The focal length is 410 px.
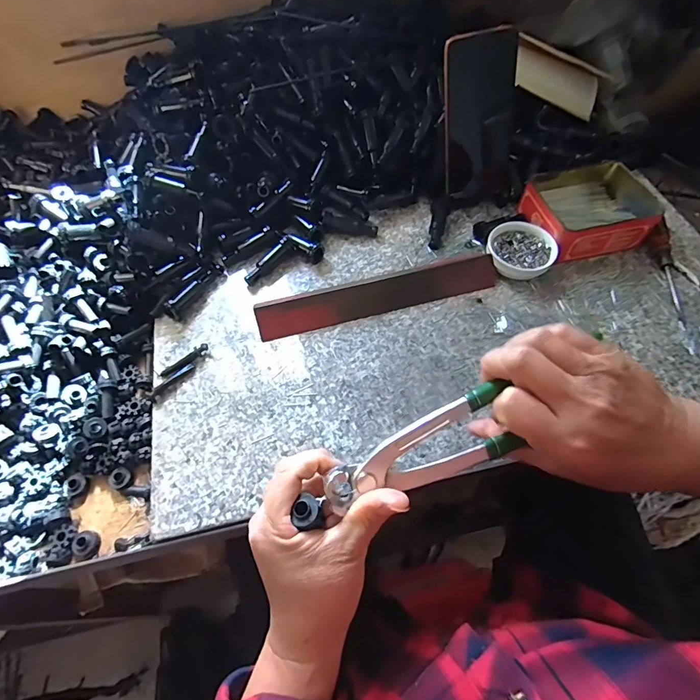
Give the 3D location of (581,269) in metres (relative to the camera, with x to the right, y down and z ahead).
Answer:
(0.265, -0.092, 0.471)

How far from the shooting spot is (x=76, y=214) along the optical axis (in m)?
0.45

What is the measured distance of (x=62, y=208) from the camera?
447mm

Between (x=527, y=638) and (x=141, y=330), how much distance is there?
45.3 cm

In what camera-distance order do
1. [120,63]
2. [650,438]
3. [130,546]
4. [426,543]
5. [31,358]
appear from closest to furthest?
[650,438], [130,546], [31,358], [120,63], [426,543]

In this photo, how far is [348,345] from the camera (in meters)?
0.42

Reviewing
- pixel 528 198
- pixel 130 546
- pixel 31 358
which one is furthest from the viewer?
pixel 528 198

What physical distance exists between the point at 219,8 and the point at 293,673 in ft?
2.37

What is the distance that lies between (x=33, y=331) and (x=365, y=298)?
331 millimetres

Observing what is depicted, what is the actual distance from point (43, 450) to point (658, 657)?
0.47 meters

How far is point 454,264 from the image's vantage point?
455 mm

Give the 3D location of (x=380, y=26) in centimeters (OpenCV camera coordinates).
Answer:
(3.7, -39.3, 49.2)

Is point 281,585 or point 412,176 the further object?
point 412,176

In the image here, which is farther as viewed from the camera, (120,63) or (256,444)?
(120,63)

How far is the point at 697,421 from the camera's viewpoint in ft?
0.79

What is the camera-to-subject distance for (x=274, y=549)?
23.3 centimetres

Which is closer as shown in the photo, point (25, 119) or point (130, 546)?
point (130, 546)

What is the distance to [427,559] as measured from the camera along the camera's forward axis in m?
1.01

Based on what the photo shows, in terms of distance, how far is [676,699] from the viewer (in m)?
0.20

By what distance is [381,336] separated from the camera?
428 millimetres

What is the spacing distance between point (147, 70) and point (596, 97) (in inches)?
25.43

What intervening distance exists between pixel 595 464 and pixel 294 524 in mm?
173

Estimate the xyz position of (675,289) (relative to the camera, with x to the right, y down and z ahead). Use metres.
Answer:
(0.359, -0.067, 0.455)
